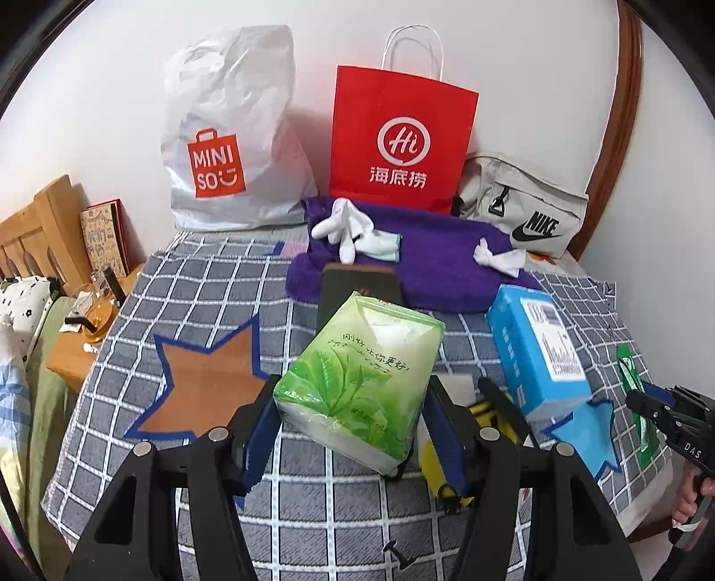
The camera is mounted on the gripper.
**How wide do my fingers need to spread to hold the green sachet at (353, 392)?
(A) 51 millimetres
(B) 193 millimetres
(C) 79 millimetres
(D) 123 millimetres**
(A)

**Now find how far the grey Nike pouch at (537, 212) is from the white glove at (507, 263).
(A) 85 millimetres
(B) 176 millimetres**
(B)

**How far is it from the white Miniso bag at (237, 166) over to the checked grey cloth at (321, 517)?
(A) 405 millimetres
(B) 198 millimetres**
(A)

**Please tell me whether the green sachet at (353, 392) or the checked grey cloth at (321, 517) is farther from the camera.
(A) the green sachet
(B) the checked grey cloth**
(B)

